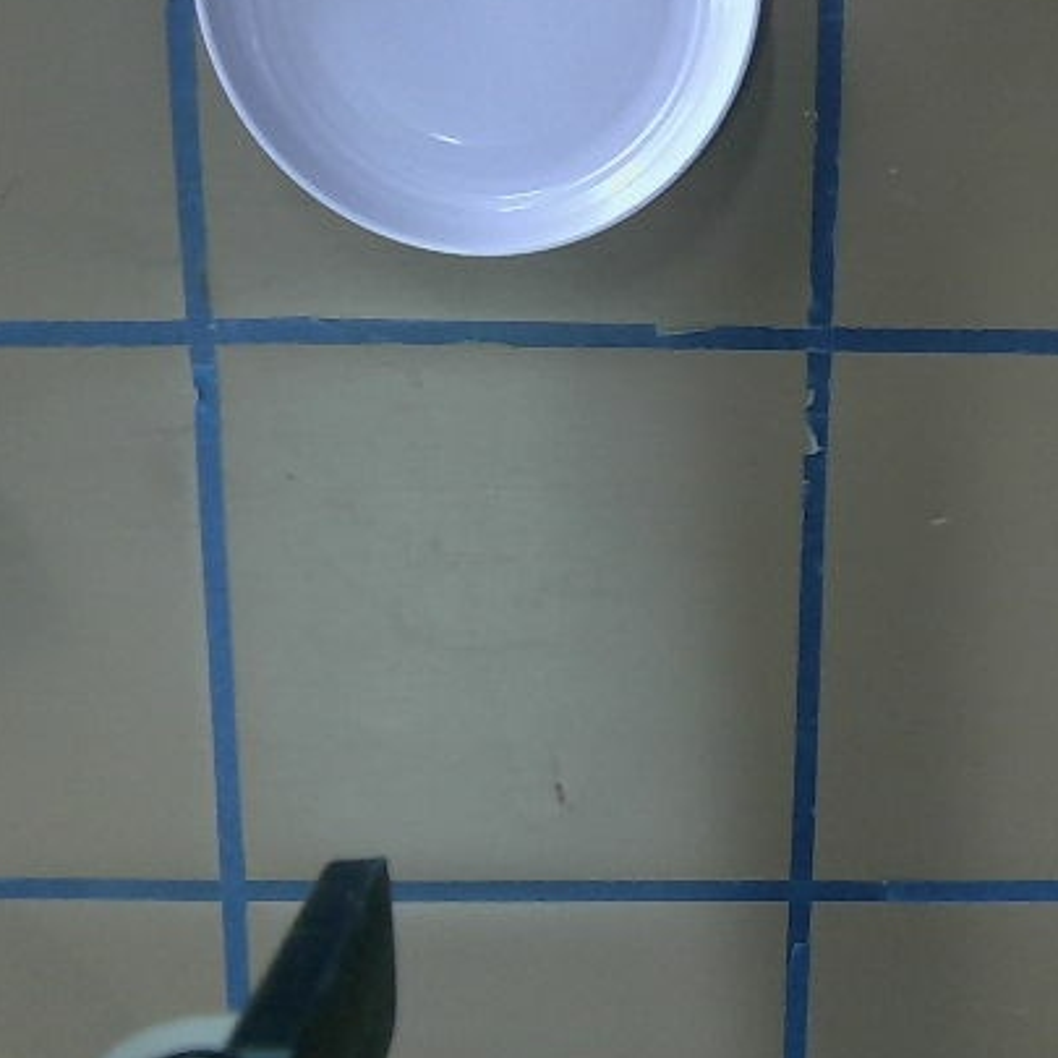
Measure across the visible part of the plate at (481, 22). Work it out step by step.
Real size ≈ 19.5 cm
Edge pixels: (205, 35), (753, 35)
Size in the image = 753 - 205 = 548 px
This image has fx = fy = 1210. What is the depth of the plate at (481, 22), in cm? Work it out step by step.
Depth = focal length × real size / size in the image = 1210 × 19.5 / 548 = 43.1 cm
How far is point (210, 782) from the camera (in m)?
0.509
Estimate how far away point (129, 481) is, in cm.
48.4
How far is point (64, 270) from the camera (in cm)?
46.8
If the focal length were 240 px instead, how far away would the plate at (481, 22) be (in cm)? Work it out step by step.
Depth = focal length × real size / size in the image = 240 × 19.5 / 548 = 8.5 cm
